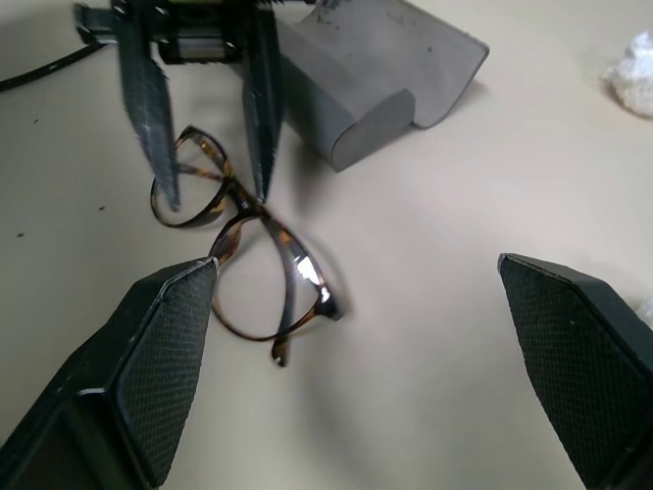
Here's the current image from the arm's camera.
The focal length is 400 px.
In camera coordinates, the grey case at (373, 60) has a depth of 25 cm.
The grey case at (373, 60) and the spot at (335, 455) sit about 22 cm from each other.
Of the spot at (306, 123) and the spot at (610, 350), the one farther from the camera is the spot at (306, 123).
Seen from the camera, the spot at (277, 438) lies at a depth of 13 cm.
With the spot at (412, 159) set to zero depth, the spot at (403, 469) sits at -9 cm.
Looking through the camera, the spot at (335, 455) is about 13 cm away.
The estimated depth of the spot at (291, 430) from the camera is 13 cm.
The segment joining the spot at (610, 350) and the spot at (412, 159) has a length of 16 cm.
